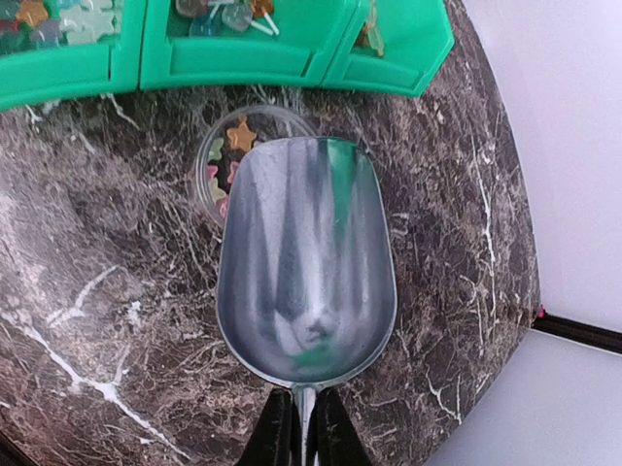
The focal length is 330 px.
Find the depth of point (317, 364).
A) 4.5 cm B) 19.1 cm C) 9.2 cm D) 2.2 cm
C
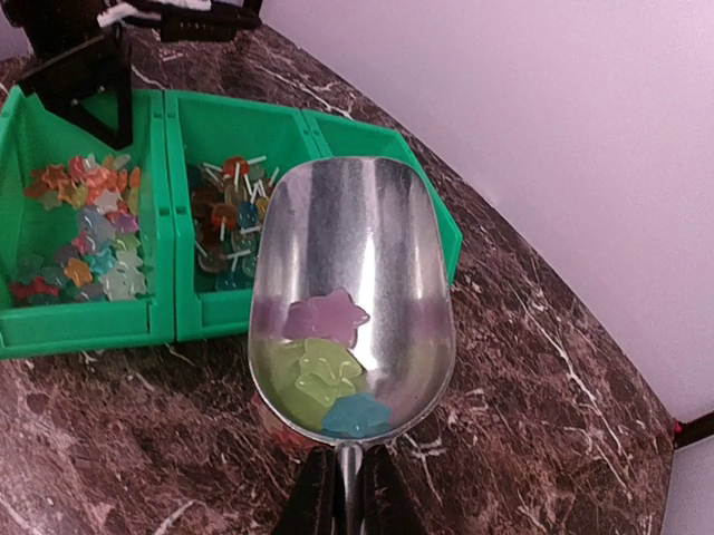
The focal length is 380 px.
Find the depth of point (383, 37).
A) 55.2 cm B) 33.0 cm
A
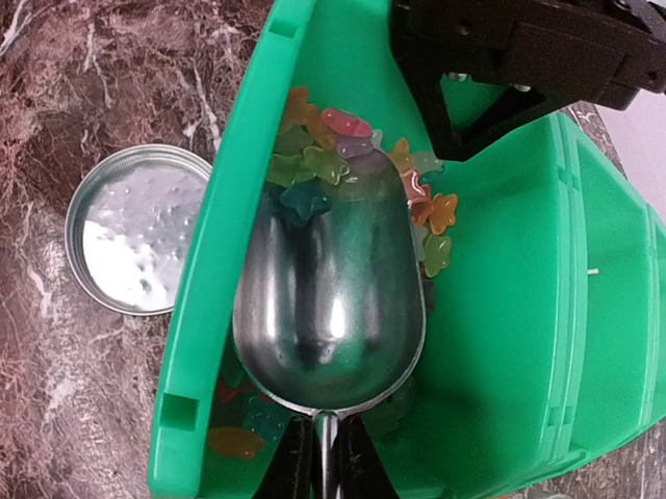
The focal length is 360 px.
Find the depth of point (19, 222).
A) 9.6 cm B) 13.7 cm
B
